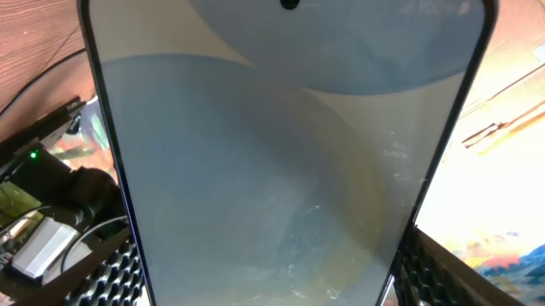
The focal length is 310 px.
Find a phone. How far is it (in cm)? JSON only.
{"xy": [284, 71], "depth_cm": 6.3}
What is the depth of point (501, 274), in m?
1.20
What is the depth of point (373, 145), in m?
0.07
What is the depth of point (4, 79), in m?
0.31
